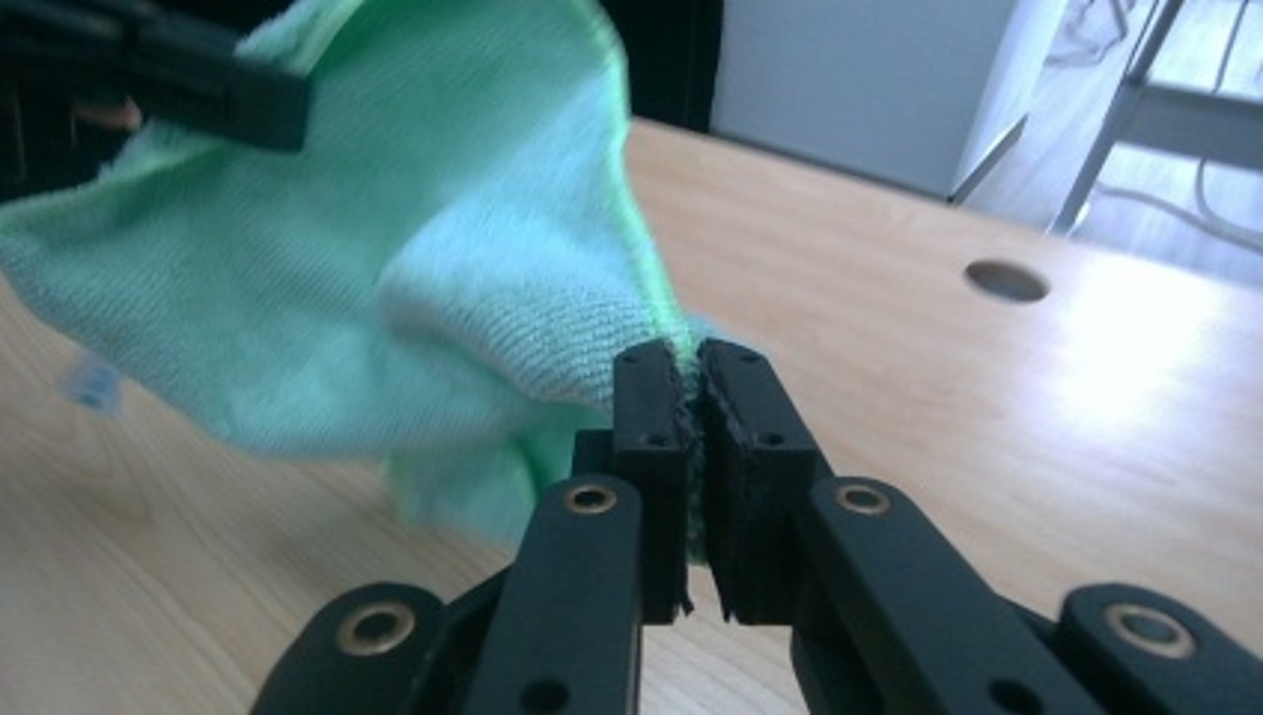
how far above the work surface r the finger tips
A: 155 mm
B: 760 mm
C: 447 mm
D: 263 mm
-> A: 155 mm
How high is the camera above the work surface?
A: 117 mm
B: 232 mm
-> B: 232 mm
